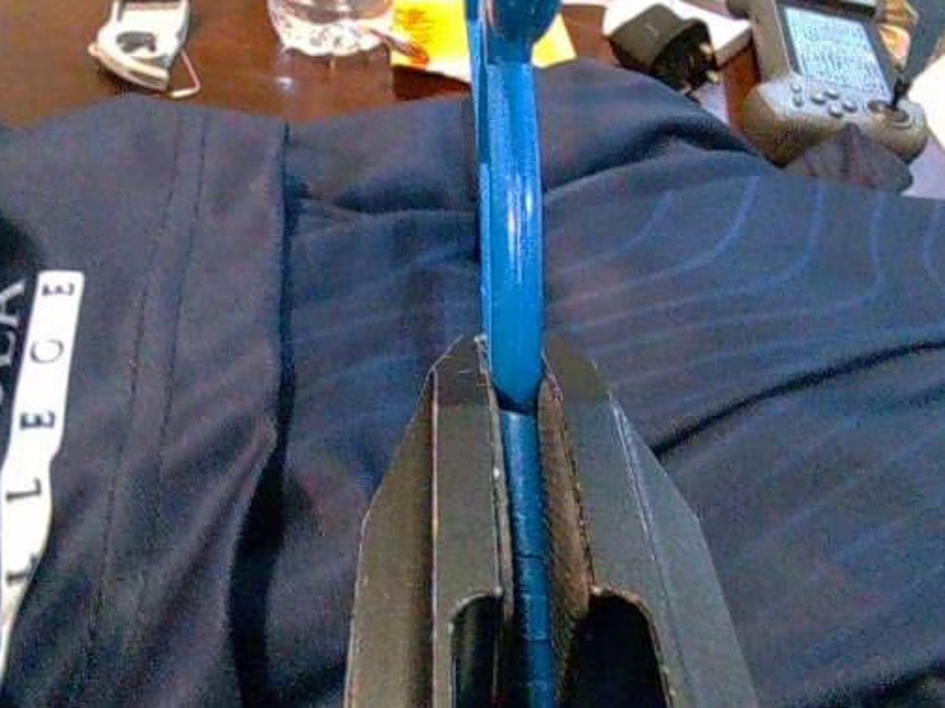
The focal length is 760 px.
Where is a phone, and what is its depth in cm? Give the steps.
Location: (145, 6)
Opposite edges: (110, 8), (185, 39)
Apparent span = √((185 − 110)² + (39 − 8)²) = 81 px
Physical span ≈ 5.3 cm
Depth = focal length × physical span / apparent span = 760 × 5.3 / 81 = 49.7 cm
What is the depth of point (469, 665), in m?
0.065
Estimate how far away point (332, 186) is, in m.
0.220
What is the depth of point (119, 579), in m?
0.148
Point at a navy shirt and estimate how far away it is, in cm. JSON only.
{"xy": [780, 362], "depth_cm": 18.9}
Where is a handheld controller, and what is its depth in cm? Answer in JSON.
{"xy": [820, 51], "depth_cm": 44.2}
